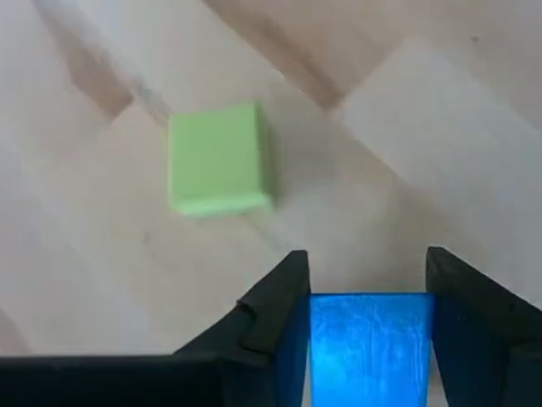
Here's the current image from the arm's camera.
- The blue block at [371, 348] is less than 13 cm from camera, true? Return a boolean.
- True
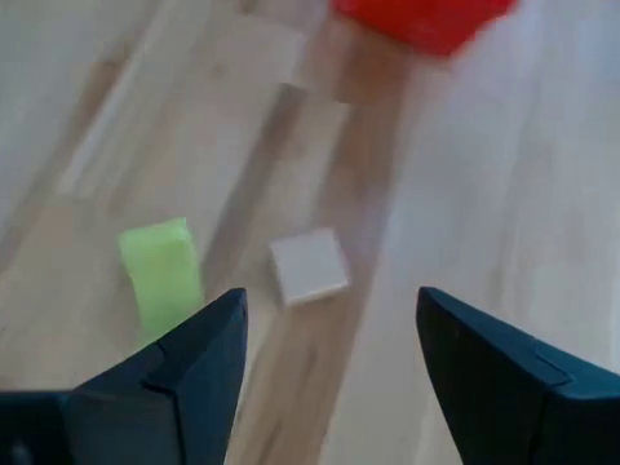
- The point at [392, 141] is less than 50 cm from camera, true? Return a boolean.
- True
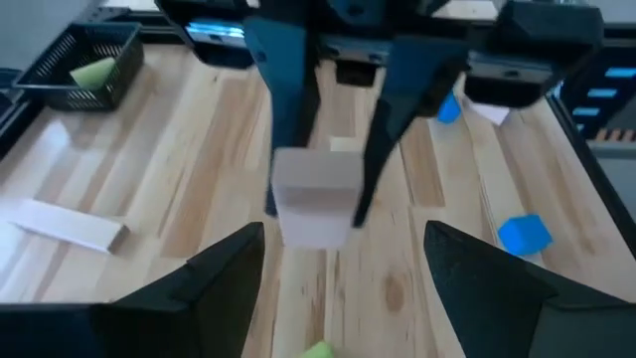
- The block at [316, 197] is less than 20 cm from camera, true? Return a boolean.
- True
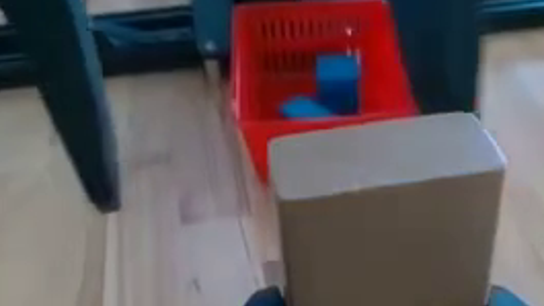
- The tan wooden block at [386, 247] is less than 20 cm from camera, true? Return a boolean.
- True
